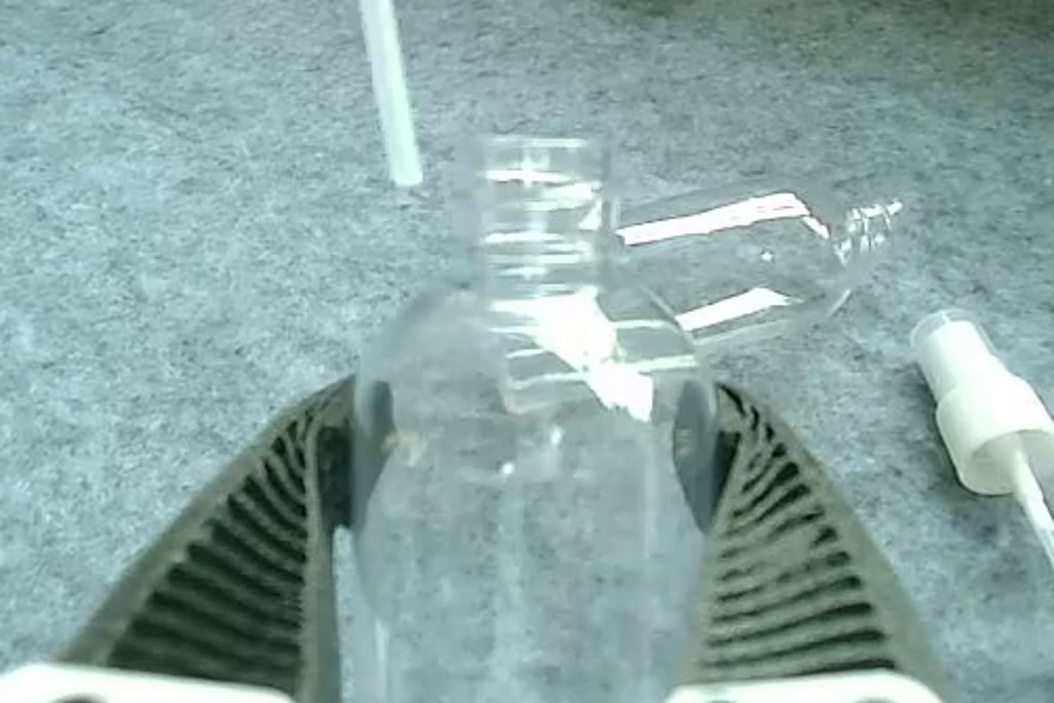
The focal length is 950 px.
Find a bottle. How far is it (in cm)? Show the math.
Location: (535, 405)
Edge pixels: (356, 431), (714, 431)
Apparent size = 714 - 356 = 358 px
Real size ≈ 4.1 cm
Depth = focal length · real size / apparent size = 950 · 4.1 / 358 = 10.9 cm
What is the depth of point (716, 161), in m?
0.31
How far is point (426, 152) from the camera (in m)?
0.33
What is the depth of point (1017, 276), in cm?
26.1
